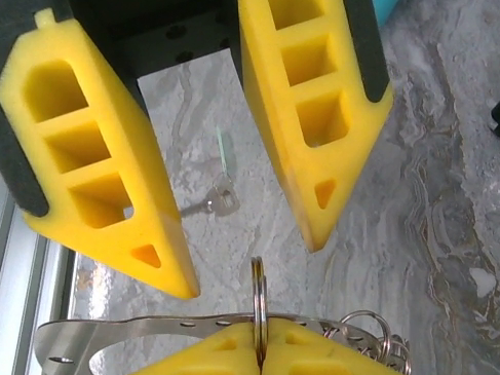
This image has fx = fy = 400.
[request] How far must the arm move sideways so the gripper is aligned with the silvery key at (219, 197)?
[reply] 2.9 centimetres left
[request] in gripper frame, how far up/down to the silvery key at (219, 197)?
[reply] 6.7 centimetres down
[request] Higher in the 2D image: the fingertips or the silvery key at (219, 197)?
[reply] the silvery key at (219, 197)
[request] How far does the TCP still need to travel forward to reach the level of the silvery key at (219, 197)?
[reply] about 21.3 centimetres
